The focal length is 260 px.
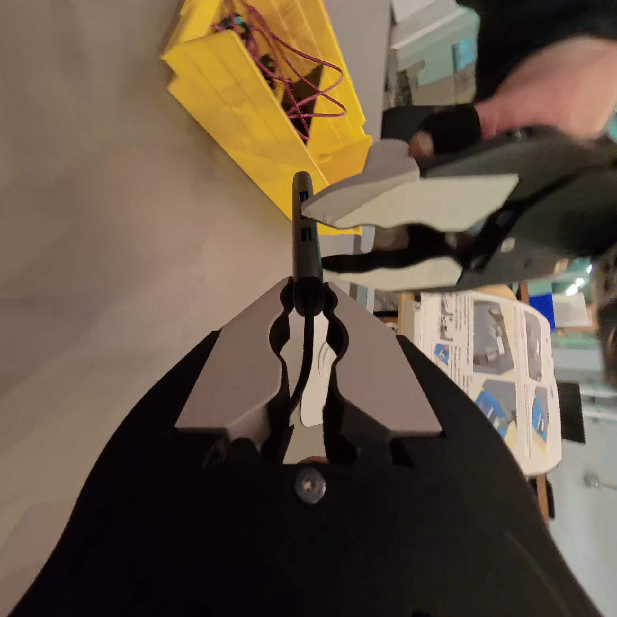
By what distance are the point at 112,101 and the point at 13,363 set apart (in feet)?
0.709

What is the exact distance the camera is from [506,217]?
4.91 inches

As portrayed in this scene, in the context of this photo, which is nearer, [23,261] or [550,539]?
[550,539]

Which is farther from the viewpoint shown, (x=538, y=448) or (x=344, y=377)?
(x=538, y=448)

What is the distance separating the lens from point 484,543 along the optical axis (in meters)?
0.043

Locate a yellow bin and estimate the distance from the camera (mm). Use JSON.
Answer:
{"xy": [240, 110], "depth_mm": 257}

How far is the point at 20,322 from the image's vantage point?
169mm

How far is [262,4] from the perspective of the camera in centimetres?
32.8

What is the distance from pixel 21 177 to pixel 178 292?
5.05 inches

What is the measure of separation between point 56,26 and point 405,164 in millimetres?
277

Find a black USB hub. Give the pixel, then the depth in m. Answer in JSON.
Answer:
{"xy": [300, 254], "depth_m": 0.127}

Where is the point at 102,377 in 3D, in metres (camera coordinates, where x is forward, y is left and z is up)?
(0.205, 0.163, -0.055)

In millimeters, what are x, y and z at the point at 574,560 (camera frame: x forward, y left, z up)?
(3003, -3088, -2928)

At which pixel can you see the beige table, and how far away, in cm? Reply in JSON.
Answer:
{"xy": [100, 200], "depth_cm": 20.8}

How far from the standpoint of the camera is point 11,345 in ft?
0.542

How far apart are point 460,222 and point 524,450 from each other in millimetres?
474

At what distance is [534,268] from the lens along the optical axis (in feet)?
0.490

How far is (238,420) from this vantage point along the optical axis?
65 mm

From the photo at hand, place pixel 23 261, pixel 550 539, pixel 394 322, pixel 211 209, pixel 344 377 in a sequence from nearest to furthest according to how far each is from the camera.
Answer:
1. pixel 550 539
2. pixel 344 377
3. pixel 23 261
4. pixel 211 209
5. pixel 394 322

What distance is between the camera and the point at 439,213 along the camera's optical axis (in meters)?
0.122
